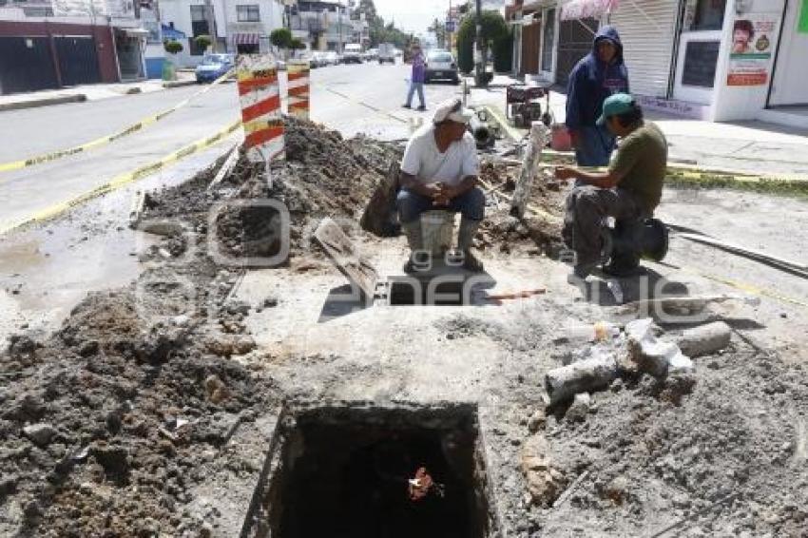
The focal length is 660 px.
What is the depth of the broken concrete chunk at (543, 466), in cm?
324.2
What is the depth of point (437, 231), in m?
5.406
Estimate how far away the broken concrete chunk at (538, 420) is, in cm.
358.8
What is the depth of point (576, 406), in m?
3.516
